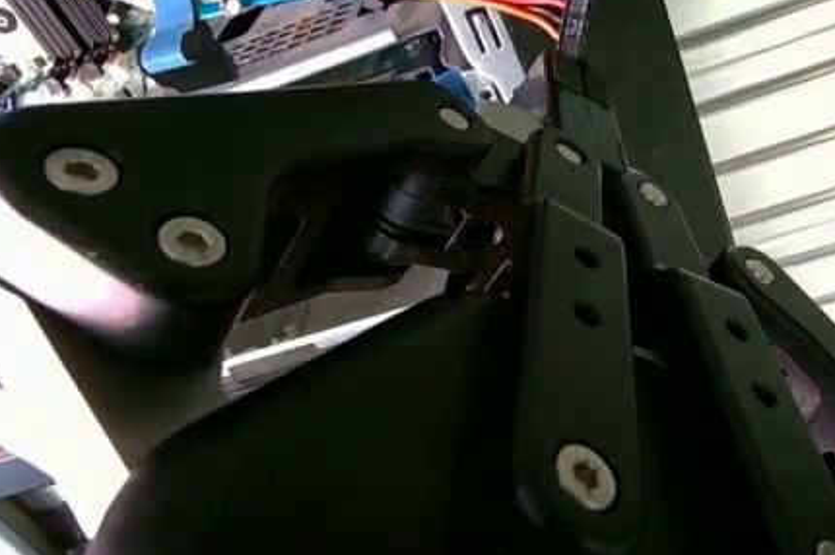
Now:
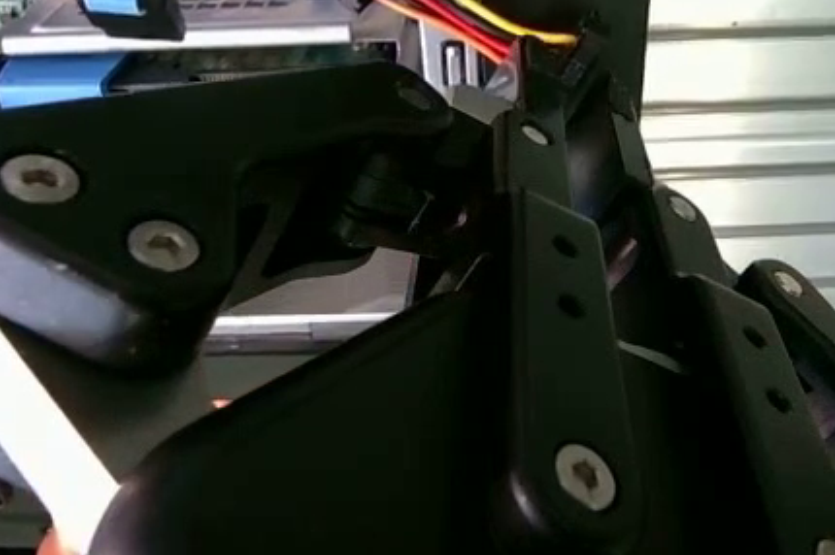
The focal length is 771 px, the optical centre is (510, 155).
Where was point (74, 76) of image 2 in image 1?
hidden
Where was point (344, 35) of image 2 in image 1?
[390, 38]
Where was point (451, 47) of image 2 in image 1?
[475, 15]
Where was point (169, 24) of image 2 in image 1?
[221, 67]
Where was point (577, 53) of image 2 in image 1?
out of view
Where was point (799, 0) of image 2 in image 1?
out of view
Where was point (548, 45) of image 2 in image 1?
out of view
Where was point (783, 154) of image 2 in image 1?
out of view
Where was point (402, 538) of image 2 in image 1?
on the gripper
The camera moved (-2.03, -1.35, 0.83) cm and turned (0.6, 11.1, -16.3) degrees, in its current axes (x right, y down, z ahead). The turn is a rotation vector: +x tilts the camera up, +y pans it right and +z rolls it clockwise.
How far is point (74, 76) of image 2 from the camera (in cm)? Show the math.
Same point in image 1: hidden, so can't triangulate
Depth ≈ 18.9 cm
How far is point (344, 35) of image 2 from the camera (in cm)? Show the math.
Same point in image 1: (390, 38)
Lens distortion: small
Corrected for the turn = (390, 38) rotated by (-0.6, -11.1, 16.3) degrees = (272, -11)
Shift in x = 272 - 344 = -72 px
Pixels from centre = 272 - 510 = -238 px
Depth = (focal length · move right - pixels from centre · move ahead) / shift = (771 · (-2.03) - (-238) · 0.83) / (-72) = (-1565.13 - (-197.54)) / (-72) = -1367.59 / (-72) = 19.0 cm
